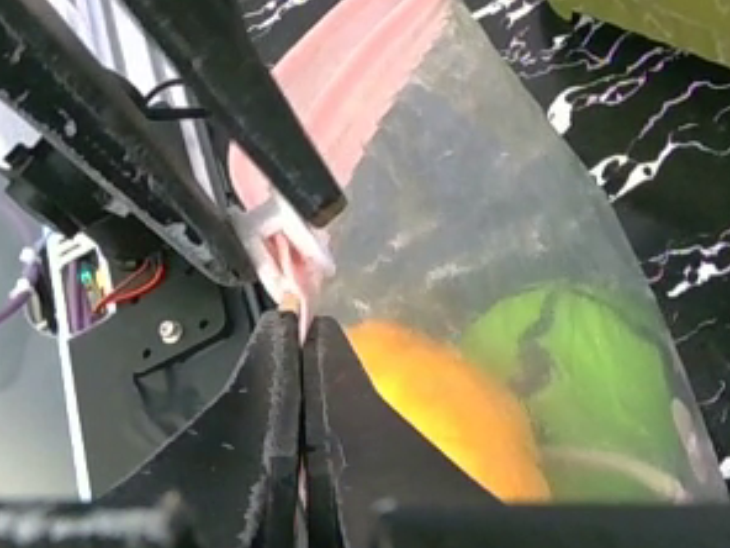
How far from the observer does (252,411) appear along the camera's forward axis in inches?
4.01

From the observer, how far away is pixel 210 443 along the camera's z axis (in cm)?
9.3

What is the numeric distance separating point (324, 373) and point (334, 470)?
0.094 ft

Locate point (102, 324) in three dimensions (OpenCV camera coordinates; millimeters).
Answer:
(-167, 32, 609)

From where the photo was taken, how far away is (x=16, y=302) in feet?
2.105

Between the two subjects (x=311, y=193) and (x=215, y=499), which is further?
(x=311, y=193)

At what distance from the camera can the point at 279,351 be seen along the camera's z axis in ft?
0.408

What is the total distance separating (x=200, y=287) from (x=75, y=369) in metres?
0.098

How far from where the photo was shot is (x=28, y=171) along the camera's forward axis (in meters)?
0.491

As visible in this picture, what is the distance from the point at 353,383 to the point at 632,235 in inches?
16.67

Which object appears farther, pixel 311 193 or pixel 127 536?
pixel 311 193

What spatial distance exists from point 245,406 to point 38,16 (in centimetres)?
5.5

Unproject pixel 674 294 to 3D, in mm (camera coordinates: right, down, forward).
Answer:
(153, 10, 489)

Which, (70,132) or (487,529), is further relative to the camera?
(70,132)

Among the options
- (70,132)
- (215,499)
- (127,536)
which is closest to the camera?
(127,536)

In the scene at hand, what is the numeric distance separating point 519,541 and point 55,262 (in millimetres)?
658

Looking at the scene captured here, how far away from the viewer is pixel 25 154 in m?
0.486

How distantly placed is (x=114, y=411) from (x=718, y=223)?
0.354 meters

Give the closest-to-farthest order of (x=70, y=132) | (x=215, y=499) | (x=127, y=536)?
(x=127, y=536), (x=215, y=499), (x=70, y=132)

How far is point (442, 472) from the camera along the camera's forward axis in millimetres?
88

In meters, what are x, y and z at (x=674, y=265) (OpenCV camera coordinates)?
(0.155, -0.005, 0.496)

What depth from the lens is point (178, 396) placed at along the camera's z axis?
1.855ft

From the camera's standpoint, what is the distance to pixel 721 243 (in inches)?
19.34
